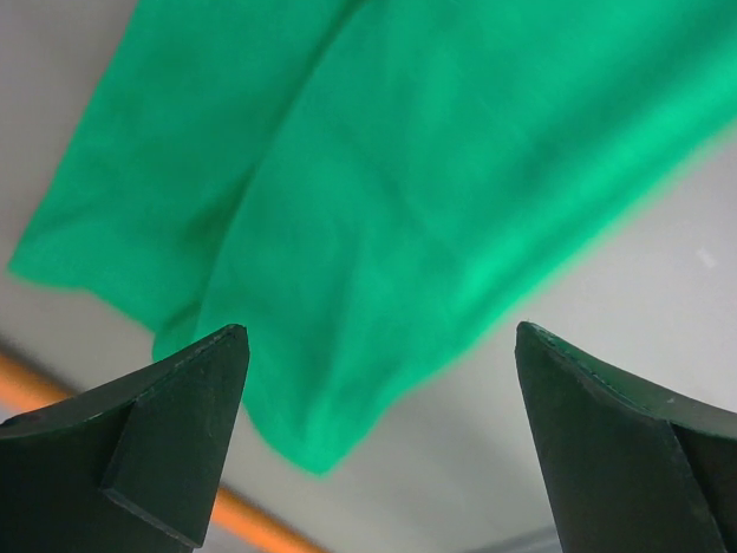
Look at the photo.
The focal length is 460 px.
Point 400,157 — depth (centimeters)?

16.3 centimeters

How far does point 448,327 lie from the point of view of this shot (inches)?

8.0 inches

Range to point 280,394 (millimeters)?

230 millimeters

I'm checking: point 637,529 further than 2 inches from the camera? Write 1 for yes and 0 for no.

1

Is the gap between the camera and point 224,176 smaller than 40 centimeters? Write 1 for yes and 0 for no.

1

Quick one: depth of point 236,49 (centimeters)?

15.0 centimeters

